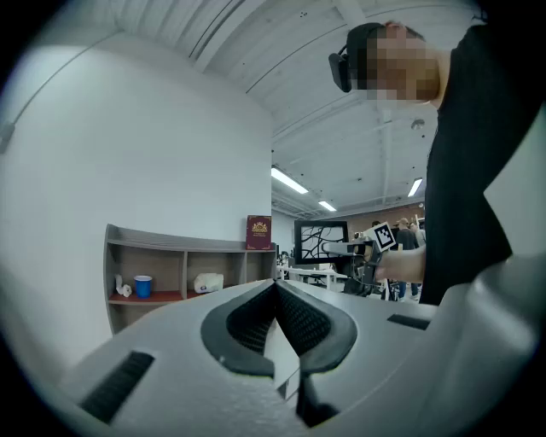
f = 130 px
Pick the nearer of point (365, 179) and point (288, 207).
Point (365, 179)
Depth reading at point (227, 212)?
About 0.79 m
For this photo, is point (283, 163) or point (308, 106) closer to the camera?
Point (308, 106)
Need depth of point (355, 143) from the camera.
About 1.87 m
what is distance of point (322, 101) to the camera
About 1.21 m
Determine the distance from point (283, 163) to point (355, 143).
About 1.40 m
